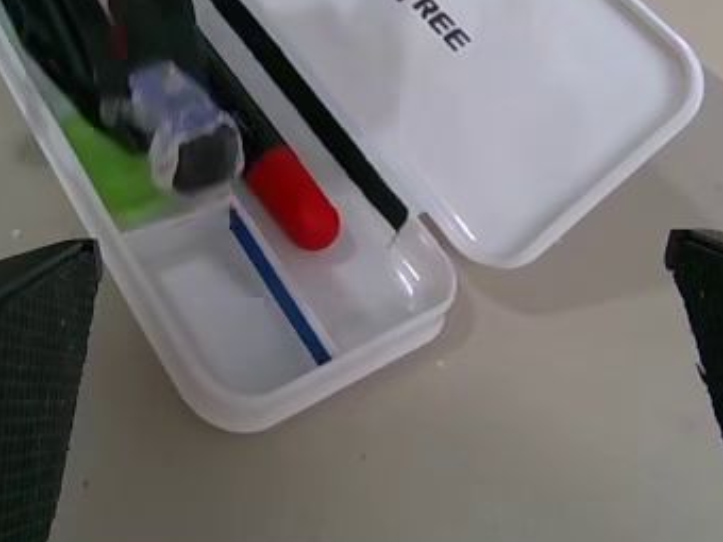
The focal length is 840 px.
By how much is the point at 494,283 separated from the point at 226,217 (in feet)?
0.291

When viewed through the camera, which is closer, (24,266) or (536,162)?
(24,266)

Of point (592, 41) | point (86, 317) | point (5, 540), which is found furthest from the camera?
point (592, 41)

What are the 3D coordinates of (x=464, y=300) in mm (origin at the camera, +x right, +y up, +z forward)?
(32, -9, 270)

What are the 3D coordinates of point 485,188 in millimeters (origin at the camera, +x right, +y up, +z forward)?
(38, 25, 256)

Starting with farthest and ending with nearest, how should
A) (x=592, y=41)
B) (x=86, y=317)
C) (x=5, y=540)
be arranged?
(x=592, y=41) → (x=86, y=317) → (x=5, y=540)

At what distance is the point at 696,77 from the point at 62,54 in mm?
162

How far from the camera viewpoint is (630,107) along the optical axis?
234 mm

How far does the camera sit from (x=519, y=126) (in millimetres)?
251

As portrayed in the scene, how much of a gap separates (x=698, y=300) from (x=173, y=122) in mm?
119

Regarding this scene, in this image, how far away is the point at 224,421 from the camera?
22.9 centimetres

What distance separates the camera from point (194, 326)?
9.71 inches

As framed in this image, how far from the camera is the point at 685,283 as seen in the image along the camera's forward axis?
102mm

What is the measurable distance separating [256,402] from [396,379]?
0.149ft

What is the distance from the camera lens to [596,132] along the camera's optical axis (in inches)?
9.42

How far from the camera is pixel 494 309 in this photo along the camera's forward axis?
10.62 inches

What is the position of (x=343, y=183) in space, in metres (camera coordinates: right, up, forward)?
(-0.006, 0.030, 0.282)

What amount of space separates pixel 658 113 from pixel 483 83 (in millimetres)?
53

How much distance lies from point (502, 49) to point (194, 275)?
11.7cm

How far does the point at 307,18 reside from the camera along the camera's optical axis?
0.948ft

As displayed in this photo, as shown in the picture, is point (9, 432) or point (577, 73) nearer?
point (9, 432)

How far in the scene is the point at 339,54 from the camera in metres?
0.283

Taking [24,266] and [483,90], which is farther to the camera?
[483,90]
